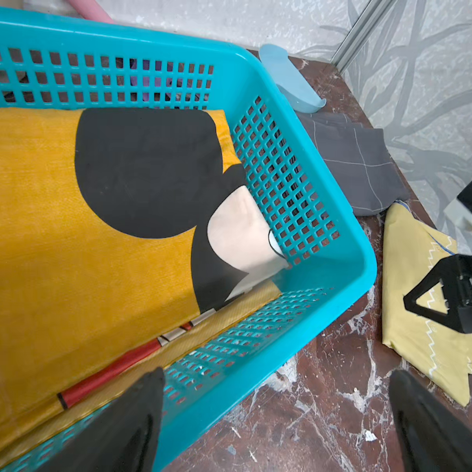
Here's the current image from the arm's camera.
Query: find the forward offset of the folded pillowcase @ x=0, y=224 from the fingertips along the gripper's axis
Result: Close to 0.101 metres.
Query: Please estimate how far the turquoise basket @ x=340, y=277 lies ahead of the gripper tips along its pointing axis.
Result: The turquoise basket @ x=340, y=277 is 0.132 metres ahead.
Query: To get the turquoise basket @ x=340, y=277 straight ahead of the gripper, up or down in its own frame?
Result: For pointing at the turquoise basket @ x=340, y=277, the required vertical shift in the tool frame is down.
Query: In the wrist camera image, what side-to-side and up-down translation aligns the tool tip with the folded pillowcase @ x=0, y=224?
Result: 0.188 metres left and 0.012 metres up to line up with the folded pillowcase @ x=0, y=224.
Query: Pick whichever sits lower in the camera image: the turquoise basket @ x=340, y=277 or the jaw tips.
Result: The jaw tips are lower in the camera image.
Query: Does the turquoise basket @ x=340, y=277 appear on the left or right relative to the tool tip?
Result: Pretty sure it's right.
